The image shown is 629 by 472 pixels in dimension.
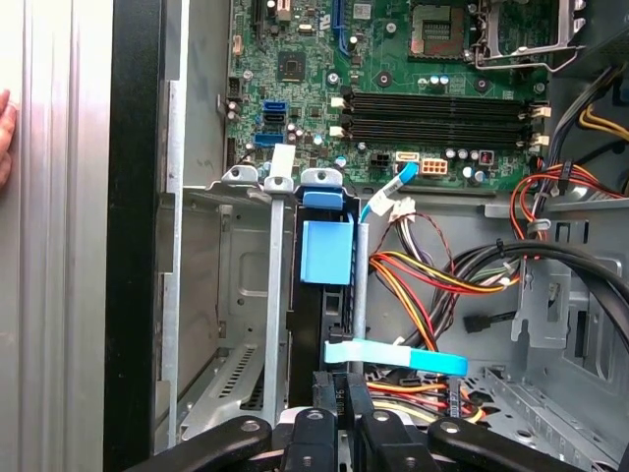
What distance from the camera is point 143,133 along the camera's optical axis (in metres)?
0.15

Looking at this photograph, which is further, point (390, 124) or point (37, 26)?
point (37, 26)

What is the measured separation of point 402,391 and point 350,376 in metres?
0.11

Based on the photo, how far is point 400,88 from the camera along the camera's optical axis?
301 millimetres

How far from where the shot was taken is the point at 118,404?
0.15m

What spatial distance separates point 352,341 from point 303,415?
50mm

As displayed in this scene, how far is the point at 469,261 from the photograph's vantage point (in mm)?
270

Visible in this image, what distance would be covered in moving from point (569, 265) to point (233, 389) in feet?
0.72

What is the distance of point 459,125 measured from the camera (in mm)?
295

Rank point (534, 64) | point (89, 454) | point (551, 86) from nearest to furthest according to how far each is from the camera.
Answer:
point (534, 64), point (551, 86), point (89, 454)

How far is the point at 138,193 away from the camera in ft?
0.49

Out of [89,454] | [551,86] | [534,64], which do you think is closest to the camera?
[534,64]

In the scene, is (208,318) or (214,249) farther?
(214,249)

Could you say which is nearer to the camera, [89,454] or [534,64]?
[534,64]

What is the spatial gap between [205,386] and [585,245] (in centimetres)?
26.7

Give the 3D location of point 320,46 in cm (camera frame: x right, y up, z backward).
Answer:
(0.5, 15.2, -30.2)

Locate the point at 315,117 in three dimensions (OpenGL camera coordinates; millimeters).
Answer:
(1, 97, -304)

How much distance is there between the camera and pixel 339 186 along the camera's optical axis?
163 mm

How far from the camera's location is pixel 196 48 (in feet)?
0.78

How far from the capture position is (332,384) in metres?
0.15

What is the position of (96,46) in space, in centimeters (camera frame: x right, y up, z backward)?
(-18.2, 16.3, -32.2)

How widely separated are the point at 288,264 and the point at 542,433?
0.611ft

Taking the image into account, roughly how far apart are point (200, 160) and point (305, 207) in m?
0.12
